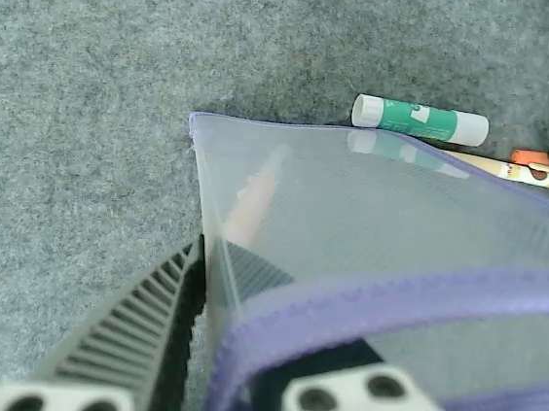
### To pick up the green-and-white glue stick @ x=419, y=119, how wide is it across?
20mm

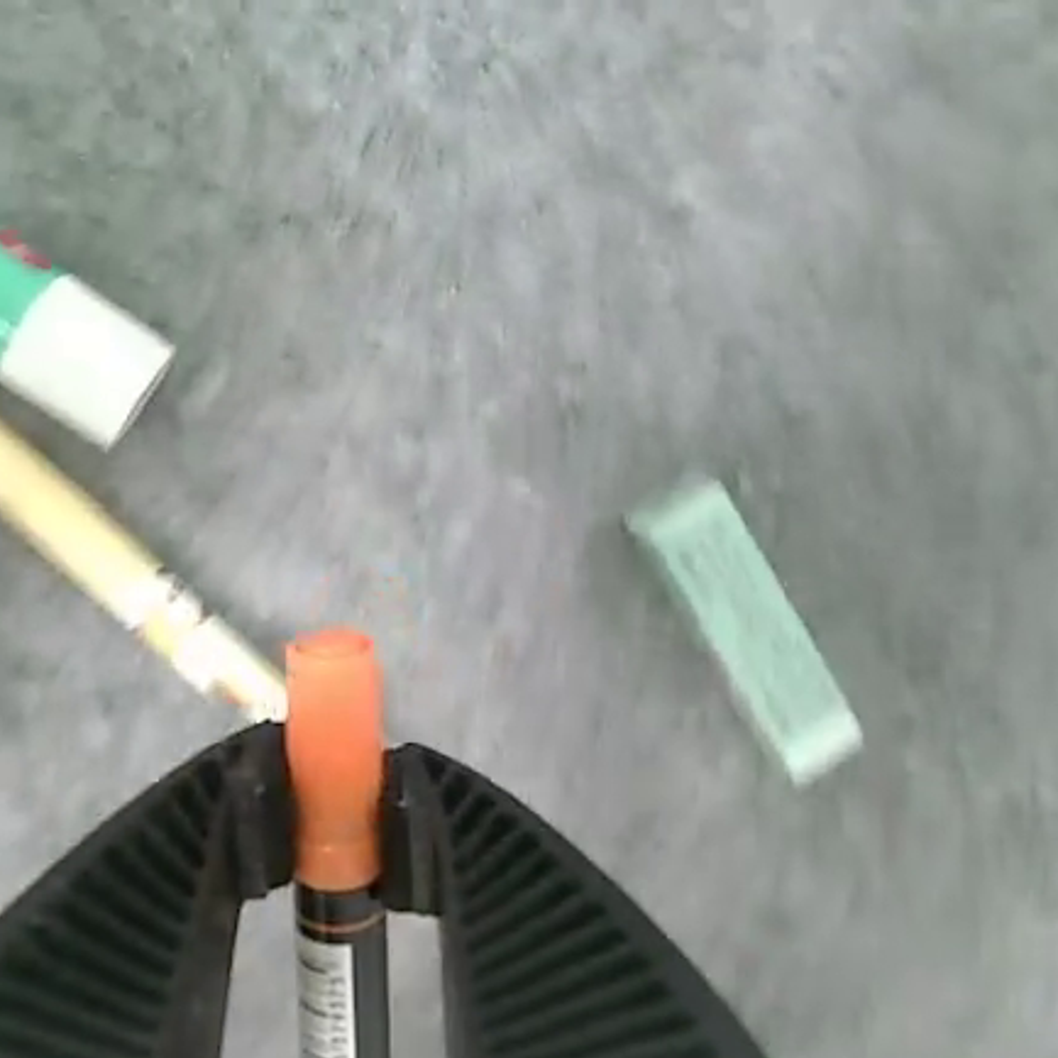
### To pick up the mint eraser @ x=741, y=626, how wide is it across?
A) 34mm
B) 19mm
B) 19mm

